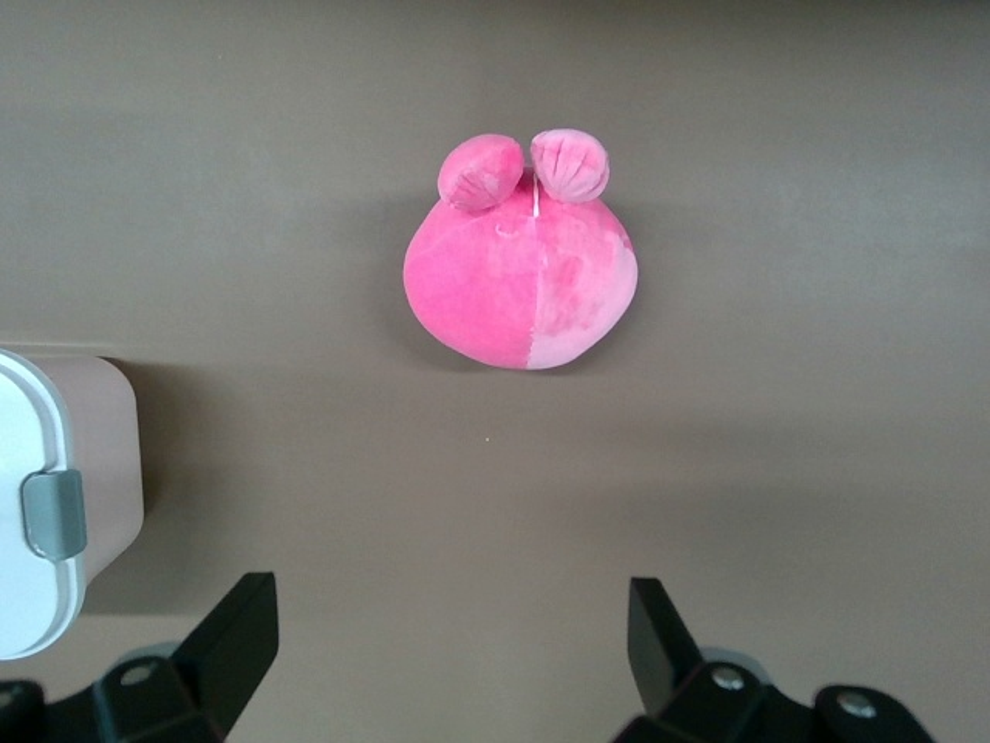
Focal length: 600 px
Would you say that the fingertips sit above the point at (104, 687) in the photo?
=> yes
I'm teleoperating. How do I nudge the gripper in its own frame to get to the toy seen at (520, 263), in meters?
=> right 0.028 m / up 0.106 m / forward 0.269 m
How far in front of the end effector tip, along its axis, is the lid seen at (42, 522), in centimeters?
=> 25.3 cm
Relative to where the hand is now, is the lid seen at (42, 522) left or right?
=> left
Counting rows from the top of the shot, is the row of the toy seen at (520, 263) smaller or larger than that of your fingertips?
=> smaller
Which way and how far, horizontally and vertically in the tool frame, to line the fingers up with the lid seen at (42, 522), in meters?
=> left 0.311 m / down 0.075 m
